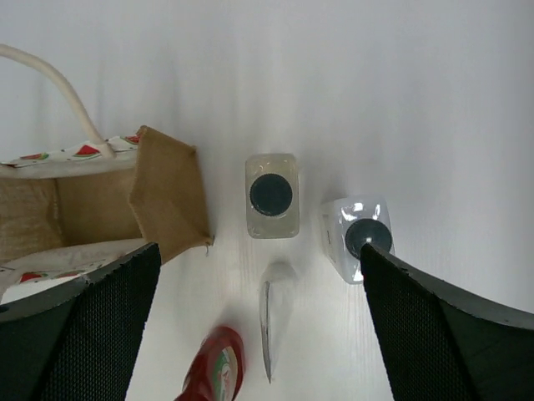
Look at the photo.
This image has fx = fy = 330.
Operator: L/R offset to the red bottle @ <214, 379> from the tips in mm? Number only. Positive means left.
Robot: +50
Operator: How far should I advance the hand so its fingertips are level with the slim bottle @ <271, 175> in mm? Number only.
Robot: 110
Operator: What is the lateral distance, with direction, from the gripper tips to the slim bottle @ <271, 175> in mm? Number only. Positive means left.
Robot: -8
